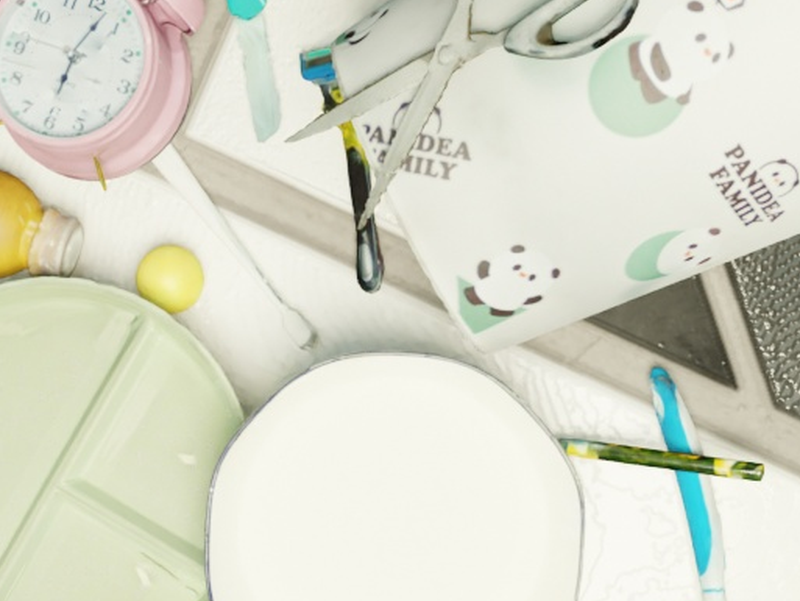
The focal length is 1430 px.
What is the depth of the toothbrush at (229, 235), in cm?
84.8
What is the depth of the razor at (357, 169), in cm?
83.0
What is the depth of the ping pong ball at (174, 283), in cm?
84.1
